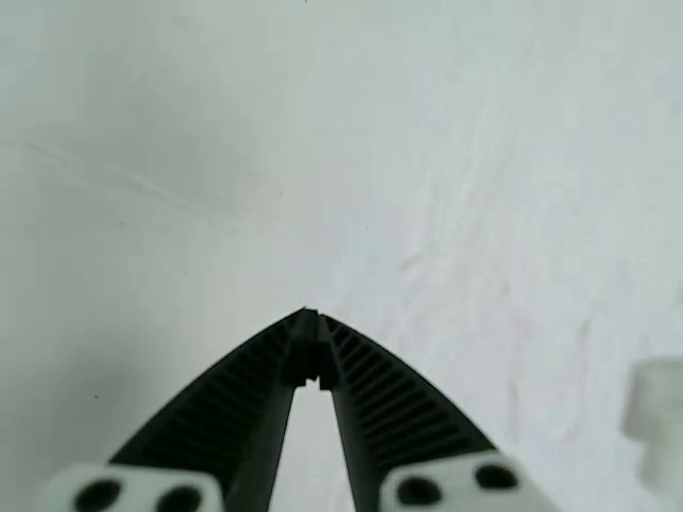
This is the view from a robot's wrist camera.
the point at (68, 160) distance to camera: 9.6 inches
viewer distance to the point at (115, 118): 9.6 inches
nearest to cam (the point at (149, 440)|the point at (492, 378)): the point at (149, 440)
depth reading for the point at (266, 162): 9.3 inches
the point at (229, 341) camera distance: 9.1 inches
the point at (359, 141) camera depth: 9.2 inches
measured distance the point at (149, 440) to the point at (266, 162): 6.7 inches
